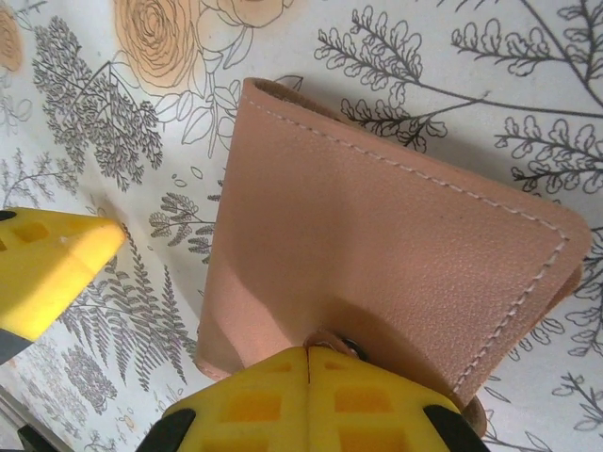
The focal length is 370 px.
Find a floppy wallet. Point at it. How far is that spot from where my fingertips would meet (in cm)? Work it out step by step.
Where the fingertips would meet: pixel (308, 365), depth ≈ 9.3 cm
Floppy wallet: pixel (354, 237), depth ≈ 7.5 cm
Forward = object depth - fingertip depth = 7.5 - 9.3 = -1.8 cm
Right of the fingertips ≈ 0.9 cm
Down from the fingertips ≈ -3.3 cm
Distance = sqrt(forward^2 + right^2 + down^2) = sqrt((-1.8)^2 + 0.9^2 + (-3.3)^2) = 3.9 cm
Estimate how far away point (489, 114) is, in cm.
6.9
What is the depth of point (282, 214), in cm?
8.3
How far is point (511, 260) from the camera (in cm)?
6.0
